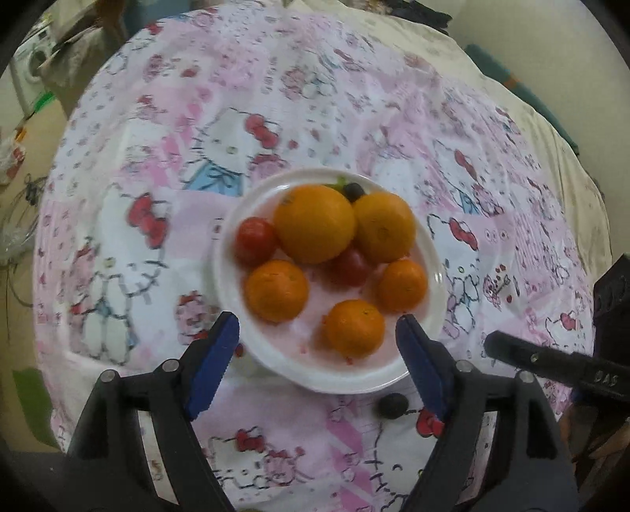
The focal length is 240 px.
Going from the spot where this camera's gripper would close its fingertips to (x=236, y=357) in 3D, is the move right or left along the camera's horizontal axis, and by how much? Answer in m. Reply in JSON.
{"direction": "left", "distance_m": 0.057}

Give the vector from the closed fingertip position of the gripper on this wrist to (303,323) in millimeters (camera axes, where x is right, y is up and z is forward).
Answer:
(-10, -19, 48)

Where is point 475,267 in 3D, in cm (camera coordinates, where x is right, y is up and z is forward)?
(18.5, -1.7, 24.0)

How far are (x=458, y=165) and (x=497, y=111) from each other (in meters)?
0.58

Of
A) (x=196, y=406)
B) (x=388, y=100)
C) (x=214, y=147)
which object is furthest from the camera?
(x=388, y=100)

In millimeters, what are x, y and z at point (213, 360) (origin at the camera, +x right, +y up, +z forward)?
(-40, -41, 81)

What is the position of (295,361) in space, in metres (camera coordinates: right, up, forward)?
(-0.014, -0.071, 0.148)

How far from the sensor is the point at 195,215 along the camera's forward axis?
0.18 metres

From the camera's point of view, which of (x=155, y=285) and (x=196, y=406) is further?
(x=155, y=285)

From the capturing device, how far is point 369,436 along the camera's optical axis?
150 millimetres

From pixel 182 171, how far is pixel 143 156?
0.146 feet

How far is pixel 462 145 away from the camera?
0.34 metres

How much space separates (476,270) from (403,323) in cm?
19.9

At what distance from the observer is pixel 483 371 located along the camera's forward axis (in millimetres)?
186

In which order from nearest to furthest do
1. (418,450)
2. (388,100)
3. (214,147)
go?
(418,450), (214,147), (388,100)

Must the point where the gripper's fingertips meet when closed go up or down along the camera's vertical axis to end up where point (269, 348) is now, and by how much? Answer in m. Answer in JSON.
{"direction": "down", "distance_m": 0.026}

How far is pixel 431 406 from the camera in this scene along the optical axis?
64mm

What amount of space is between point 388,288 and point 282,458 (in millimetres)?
156

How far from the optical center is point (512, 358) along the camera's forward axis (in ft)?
0.35

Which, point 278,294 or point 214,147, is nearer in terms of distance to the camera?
point 278,294

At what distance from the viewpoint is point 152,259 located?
6.01 inches

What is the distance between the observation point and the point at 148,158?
172 millimetres

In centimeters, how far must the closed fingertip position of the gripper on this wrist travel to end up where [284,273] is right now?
4.0

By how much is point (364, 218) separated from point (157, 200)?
0.17 meters

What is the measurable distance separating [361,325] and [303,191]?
10.3 centimetres

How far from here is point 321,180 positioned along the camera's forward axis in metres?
0.23

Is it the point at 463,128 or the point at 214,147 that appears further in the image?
the point at 463,128
